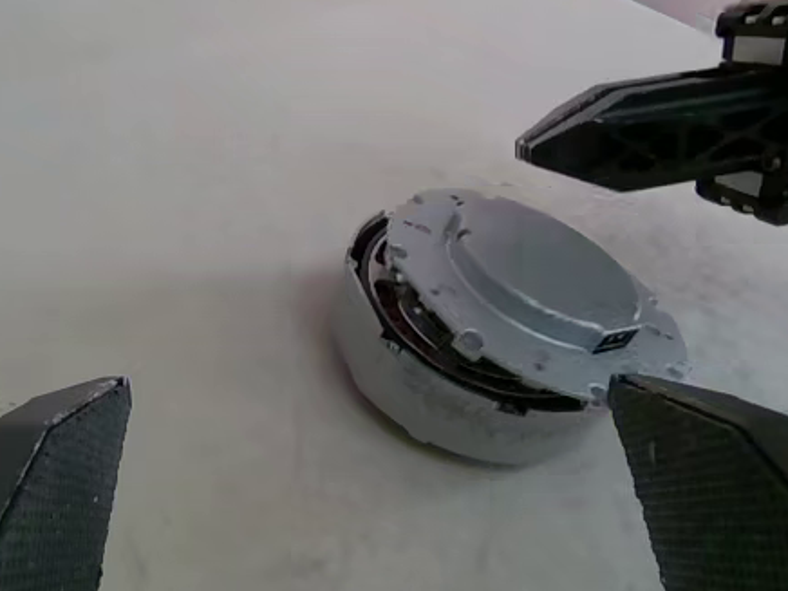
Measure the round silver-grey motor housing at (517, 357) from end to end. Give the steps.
True size ≈ 8.5 cm
Edge pixels: (419, 196), (571, 444)
Apparent size = √((571 - 419)² + (444 - 196)²) = 291 px
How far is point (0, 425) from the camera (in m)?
0.08
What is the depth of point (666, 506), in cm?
8.7
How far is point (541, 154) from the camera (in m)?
0.20
